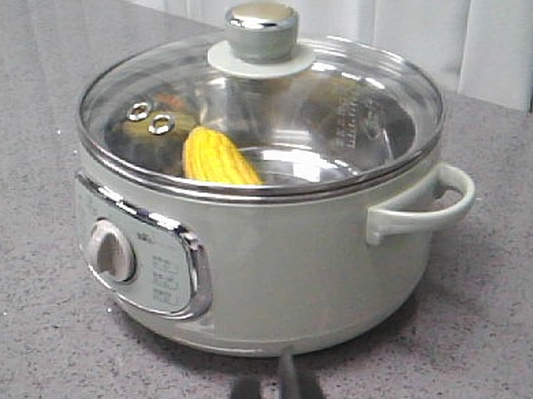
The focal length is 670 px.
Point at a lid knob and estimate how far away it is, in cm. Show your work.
Location: (263, 26)
Opposite edges: (226, 32), (297, 32)
Span in the image = 297 - 226 = 71 px
True span ≈ 4.4 cm
Depth = focal length · true span / span in the image = 670 · 4.4 / 71 = 41.5 cm
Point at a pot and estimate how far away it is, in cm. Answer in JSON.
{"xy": [297, 261], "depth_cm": 37.3}
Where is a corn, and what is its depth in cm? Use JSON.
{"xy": [211, 156], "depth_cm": 47.8}
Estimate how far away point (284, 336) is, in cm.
40.3
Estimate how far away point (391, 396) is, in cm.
41.9
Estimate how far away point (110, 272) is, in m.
0.406
